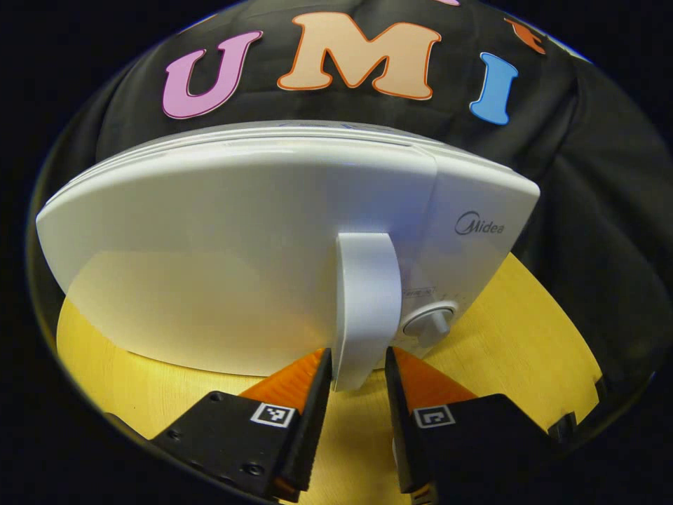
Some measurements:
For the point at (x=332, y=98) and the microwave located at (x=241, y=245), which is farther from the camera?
the point at (x=332, y=98)
